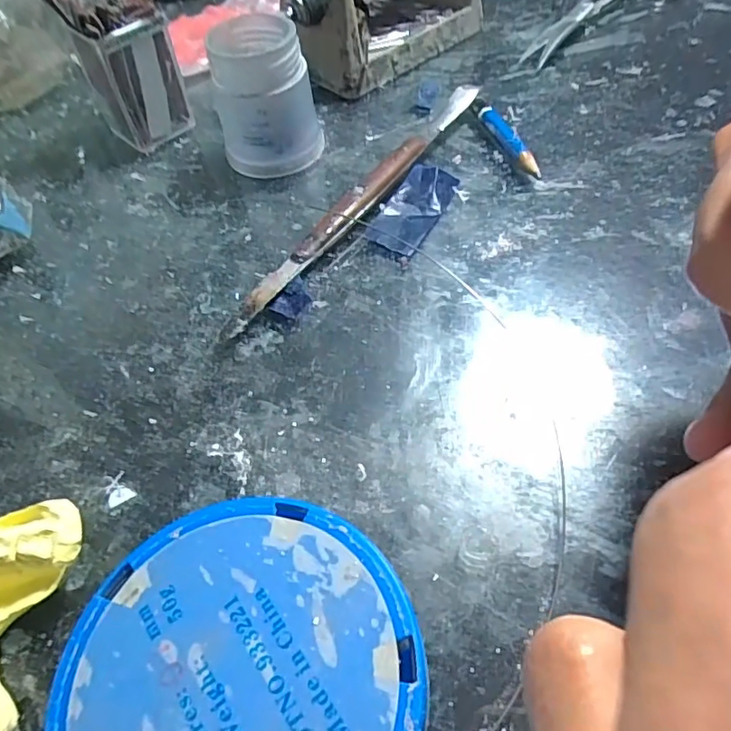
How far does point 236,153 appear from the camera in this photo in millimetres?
247

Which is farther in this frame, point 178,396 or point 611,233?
point 611,233

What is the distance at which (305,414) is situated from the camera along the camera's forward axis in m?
0.176

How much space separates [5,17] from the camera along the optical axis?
0.289 meters

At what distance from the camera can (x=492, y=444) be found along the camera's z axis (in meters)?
0.167

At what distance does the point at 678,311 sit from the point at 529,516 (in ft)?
0.305

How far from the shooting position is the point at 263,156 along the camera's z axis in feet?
0.801

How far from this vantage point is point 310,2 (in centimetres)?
26.4

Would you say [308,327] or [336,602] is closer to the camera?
[336,602]

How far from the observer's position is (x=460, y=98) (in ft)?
0.860

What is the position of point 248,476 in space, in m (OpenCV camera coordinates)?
(-0.034, 0.032, 0.165)

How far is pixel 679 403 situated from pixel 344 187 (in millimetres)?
153

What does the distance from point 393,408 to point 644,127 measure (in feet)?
0.600

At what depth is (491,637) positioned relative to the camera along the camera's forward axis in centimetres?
13.6

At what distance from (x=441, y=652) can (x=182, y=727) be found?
0.193 feet

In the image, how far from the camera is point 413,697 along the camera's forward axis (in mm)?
113

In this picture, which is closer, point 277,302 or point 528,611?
point 528,611

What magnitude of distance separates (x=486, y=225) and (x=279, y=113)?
96mm

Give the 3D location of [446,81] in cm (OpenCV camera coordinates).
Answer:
(4.1, -14.3, 28.6)

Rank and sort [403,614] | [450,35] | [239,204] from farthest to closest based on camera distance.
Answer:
[450,35] > [239,204] > [403,614]

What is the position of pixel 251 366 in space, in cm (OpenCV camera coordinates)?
(-3.8, 0.0, 18.9)

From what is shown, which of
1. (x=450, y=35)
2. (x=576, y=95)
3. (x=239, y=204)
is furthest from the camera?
(x=450, y=35)

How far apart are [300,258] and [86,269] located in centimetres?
8.8
